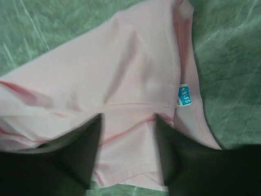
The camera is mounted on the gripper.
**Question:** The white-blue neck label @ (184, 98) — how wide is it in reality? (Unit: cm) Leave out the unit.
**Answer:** 1.2

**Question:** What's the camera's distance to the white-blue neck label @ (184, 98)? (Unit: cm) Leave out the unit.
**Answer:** 17.3

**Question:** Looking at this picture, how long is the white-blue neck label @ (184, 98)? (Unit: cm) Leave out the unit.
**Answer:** 2.6

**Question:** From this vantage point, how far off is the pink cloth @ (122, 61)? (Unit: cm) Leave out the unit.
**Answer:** 19.1

